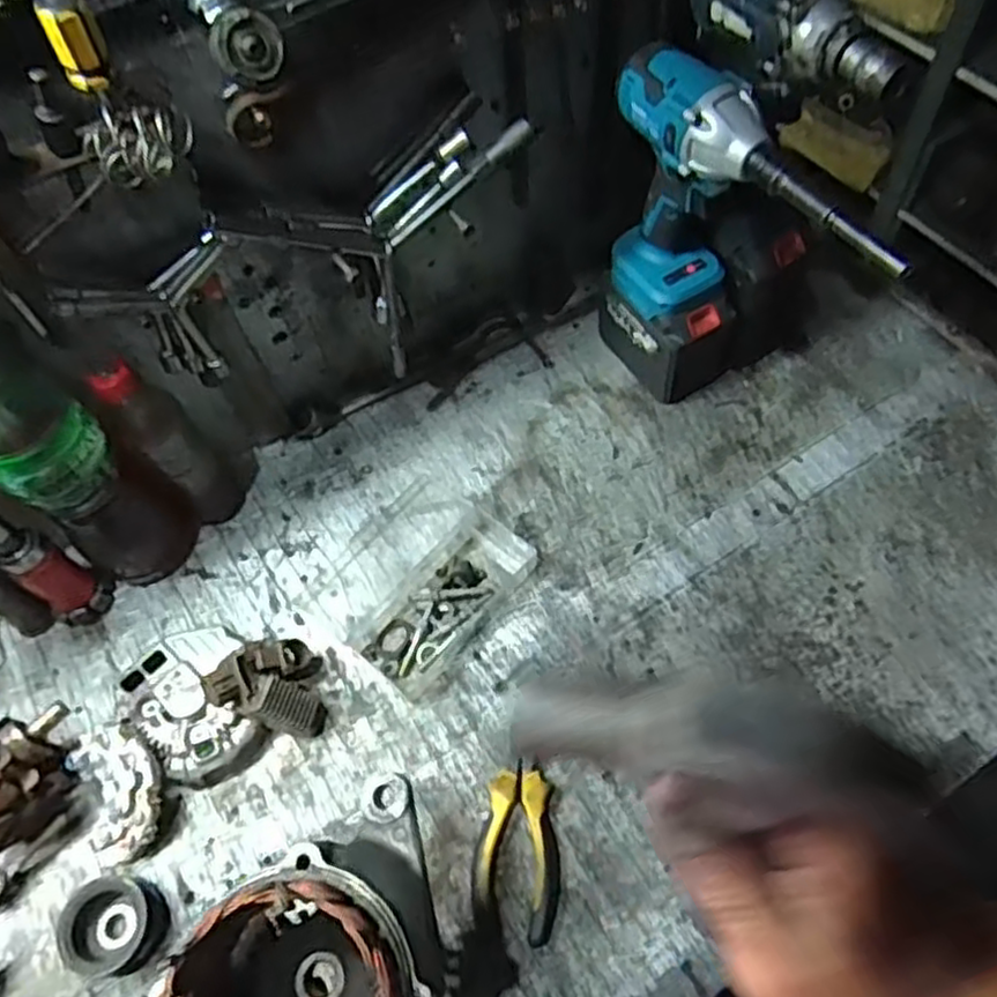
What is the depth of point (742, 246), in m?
0.597
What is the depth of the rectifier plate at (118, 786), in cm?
58.6
